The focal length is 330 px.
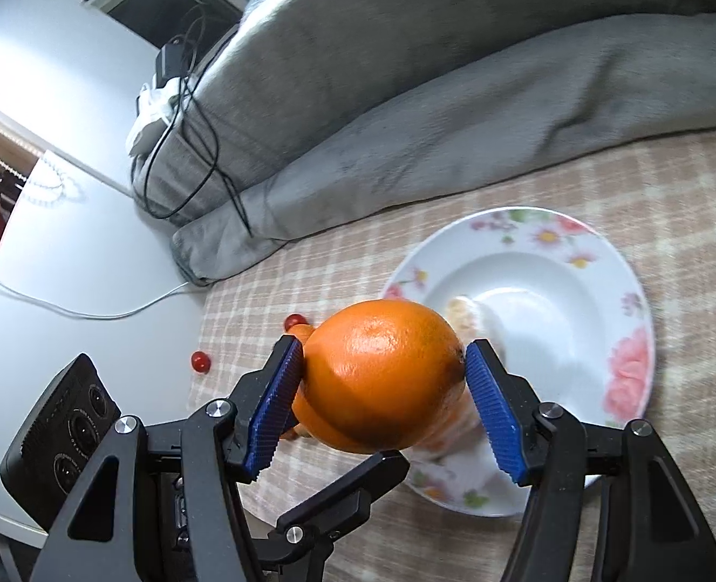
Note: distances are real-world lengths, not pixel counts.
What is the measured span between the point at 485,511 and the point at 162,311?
555 millimetres

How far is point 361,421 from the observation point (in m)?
0.110

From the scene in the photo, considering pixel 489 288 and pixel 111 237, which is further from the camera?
pixel 111 237

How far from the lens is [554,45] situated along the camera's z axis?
5.70 inches

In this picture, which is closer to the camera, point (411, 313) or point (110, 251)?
point (411, 313)

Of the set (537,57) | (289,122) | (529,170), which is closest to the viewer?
(537,57)

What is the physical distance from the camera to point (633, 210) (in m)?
0.155

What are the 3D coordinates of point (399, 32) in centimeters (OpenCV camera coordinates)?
(2.7, -18.3, 18.3)

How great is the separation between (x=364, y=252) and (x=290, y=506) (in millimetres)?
260

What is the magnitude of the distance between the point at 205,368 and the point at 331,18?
467 millimetres

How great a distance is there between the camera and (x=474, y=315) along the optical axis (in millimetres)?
190

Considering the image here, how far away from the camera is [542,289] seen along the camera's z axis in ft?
0.593

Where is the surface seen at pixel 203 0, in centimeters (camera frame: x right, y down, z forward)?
(-47.8, -81.7, 60.2)

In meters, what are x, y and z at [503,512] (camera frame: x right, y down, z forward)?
(0.071, 0.117, 0.131)

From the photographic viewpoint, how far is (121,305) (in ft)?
1.481

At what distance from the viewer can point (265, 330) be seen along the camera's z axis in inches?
15.16

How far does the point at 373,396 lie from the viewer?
108 mm

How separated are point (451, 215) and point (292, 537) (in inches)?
9.65

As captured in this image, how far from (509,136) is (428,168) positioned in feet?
0.239

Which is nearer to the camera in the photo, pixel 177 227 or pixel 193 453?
pixel 193 453

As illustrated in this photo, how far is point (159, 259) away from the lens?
0.514 metres

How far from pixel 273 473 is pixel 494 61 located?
408 mm

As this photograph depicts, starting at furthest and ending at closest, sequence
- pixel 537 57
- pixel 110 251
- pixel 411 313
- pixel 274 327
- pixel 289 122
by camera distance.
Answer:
pixel 110 251, pixel 274 327, pixel 289 122, pixel 537 57, pixel 411 313
